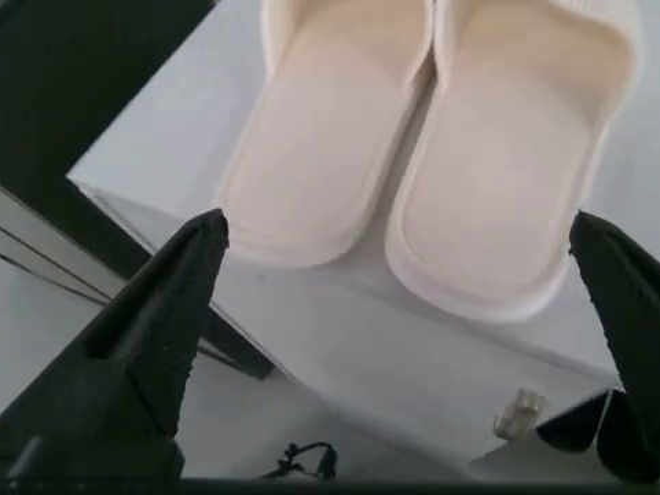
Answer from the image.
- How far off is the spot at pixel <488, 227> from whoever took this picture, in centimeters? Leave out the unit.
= 22.5
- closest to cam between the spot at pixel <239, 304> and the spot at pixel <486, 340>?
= spot at pixel <486, 340>
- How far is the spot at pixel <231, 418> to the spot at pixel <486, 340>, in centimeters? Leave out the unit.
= 102.0
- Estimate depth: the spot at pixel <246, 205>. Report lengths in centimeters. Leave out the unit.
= 25.7
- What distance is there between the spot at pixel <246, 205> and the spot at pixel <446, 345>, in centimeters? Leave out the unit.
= 13.9
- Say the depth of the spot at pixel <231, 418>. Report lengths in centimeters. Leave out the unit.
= 111.5
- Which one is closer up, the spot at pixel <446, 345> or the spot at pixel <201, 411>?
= spot at pixel <446, 345>
